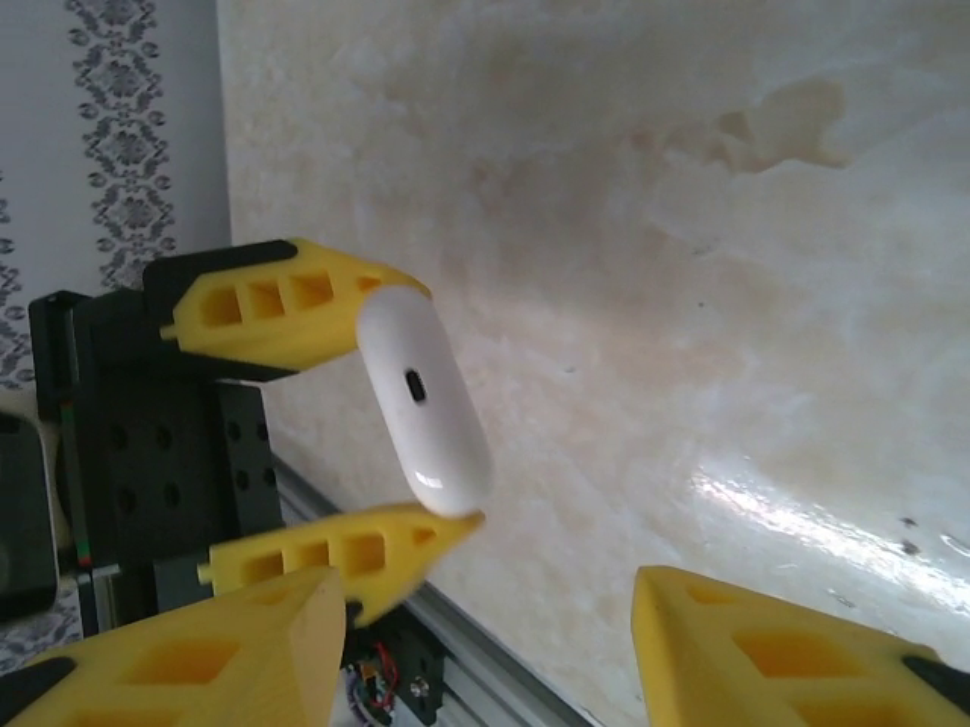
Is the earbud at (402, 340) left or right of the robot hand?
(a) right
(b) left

b

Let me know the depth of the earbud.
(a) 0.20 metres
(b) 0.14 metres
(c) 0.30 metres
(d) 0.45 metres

b

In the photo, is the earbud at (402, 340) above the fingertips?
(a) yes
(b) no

a

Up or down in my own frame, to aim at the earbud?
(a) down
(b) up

b

